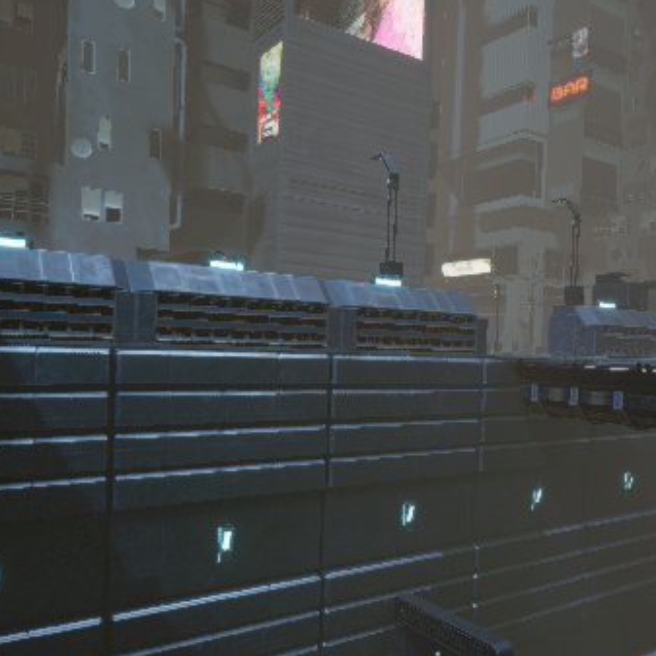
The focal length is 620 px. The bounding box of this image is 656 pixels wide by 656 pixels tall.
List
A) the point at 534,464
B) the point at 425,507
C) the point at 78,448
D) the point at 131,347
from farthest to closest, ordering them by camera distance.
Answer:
the point at 534,464 → the point at 425,507 → the point at 131,347 → the point at 78,448

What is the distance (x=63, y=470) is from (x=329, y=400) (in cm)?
725

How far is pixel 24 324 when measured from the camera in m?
12.7

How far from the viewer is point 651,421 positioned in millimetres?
18386

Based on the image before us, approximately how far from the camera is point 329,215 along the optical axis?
101ft

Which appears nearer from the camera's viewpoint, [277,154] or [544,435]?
[544,435]

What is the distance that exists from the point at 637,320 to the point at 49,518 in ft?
78.5

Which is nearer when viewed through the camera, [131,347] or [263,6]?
[131,347]

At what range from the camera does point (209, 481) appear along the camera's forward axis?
14620 mm

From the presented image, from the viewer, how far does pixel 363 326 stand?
18.4 metres

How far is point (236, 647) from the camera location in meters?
15.0

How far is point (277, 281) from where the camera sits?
55.5 feet

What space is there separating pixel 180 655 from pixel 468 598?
32.7 ft

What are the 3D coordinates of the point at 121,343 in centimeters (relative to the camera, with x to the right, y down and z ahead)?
(-477, 38, 1378)

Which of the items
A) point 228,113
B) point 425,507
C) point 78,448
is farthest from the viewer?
point 228,113

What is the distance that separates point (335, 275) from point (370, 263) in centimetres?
233

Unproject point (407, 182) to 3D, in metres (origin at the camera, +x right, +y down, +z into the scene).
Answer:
(3.94, -7.54, 33.84)

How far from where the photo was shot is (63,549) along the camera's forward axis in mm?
12714

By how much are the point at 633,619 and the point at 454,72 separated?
158 feet

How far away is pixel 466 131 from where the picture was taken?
57.9 meters

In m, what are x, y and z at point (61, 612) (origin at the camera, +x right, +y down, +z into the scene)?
(-5.84, 6.21, 12.66)

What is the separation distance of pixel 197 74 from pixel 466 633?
26.8 m

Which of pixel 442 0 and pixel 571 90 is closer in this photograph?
pixel 571 90
